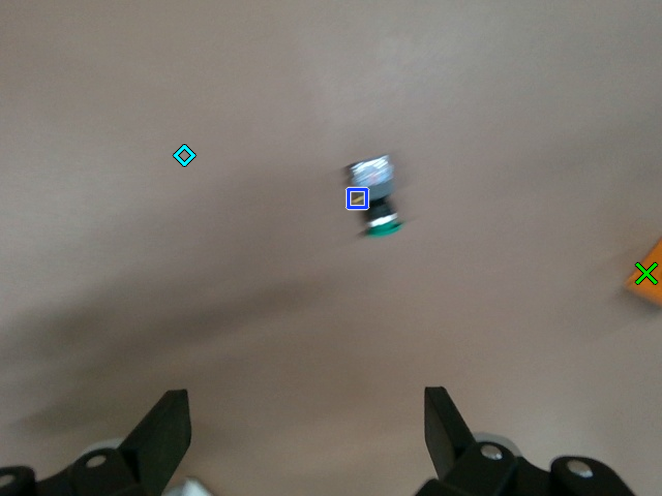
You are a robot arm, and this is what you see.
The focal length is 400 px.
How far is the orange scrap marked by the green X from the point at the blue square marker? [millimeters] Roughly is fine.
about 333 mm
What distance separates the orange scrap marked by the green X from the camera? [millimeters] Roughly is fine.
about 441 mm
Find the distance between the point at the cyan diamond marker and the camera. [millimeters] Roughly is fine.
about 408 mm
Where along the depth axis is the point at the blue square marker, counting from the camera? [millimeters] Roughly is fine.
about 424 mm
